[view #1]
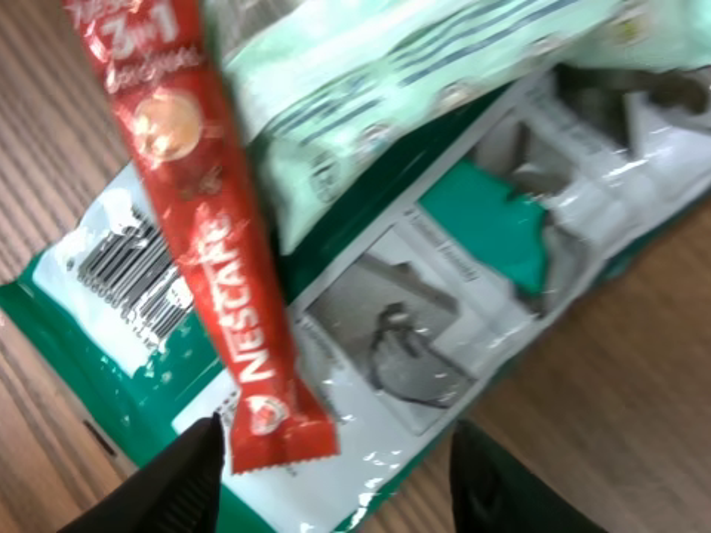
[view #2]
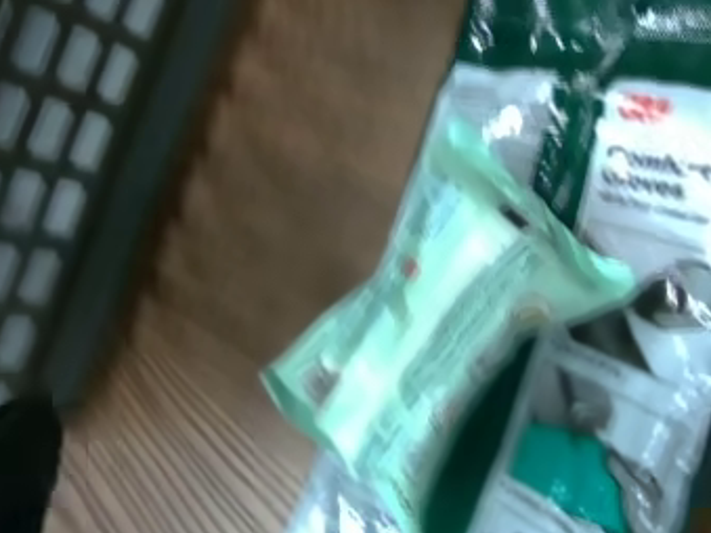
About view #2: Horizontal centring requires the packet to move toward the left.
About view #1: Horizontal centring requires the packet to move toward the right.
